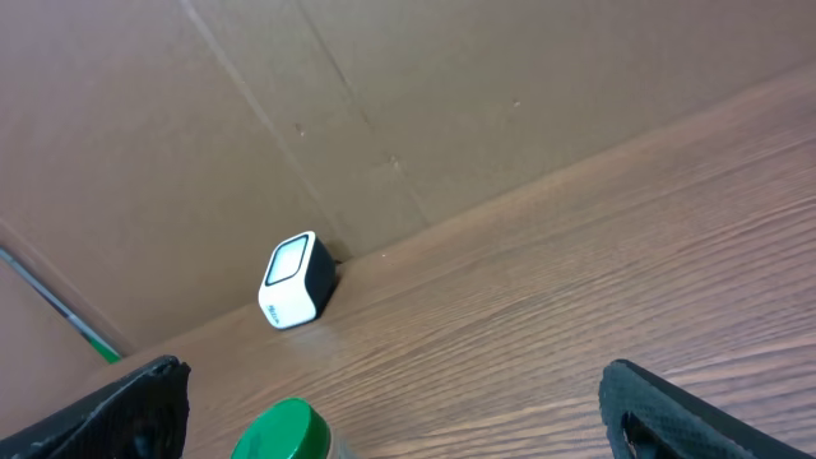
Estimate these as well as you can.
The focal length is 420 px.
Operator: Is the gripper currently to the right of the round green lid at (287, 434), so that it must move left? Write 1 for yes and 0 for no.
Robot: 1
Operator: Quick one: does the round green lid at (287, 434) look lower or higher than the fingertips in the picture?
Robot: lower
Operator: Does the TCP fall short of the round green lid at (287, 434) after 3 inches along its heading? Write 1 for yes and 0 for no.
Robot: 1
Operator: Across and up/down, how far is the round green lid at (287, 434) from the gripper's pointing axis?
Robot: left: 3.1 inches and down: 6.5 inches
